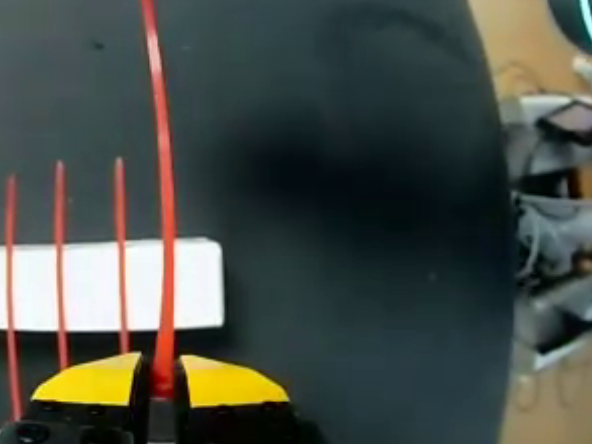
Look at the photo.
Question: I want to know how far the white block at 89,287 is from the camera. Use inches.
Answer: 11.1 inches

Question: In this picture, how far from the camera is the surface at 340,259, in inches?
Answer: 17.7 inches

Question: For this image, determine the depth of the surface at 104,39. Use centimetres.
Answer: 38.3 centimetres

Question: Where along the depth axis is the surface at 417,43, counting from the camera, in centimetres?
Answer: 48.2 centimetres

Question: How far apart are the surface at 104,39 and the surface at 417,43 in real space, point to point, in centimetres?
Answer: 36.7 centimetres

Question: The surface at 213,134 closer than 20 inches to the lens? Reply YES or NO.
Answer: YES

